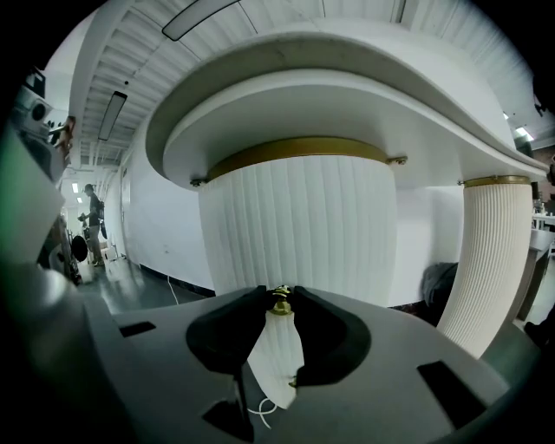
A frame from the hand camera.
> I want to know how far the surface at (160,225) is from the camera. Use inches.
I'd say 55.5 inches.
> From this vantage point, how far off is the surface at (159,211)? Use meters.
The depth is 1.394 meters.
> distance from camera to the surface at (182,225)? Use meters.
Depth: 1.214 meters.
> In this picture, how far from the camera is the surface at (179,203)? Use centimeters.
119.3 centimeters or so.
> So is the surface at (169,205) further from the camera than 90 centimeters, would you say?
Yes.
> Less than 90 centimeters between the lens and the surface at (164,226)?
No.
